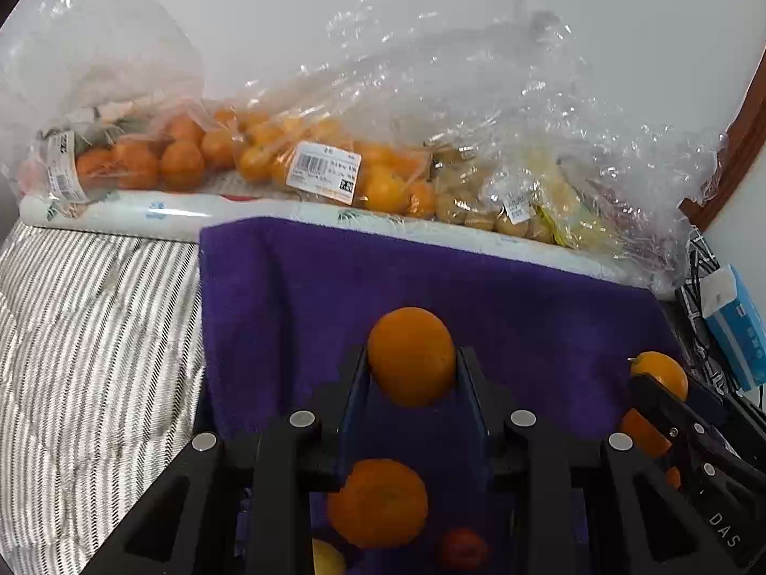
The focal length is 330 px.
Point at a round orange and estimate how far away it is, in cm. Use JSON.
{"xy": [411, 356], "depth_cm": 10.4}
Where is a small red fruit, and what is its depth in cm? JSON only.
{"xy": [464, 548], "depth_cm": 10.1}
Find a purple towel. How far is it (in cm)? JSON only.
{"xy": [417, 275], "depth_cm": 19.6}
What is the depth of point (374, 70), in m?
0.225
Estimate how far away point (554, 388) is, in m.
0.190
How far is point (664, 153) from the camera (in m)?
0.240
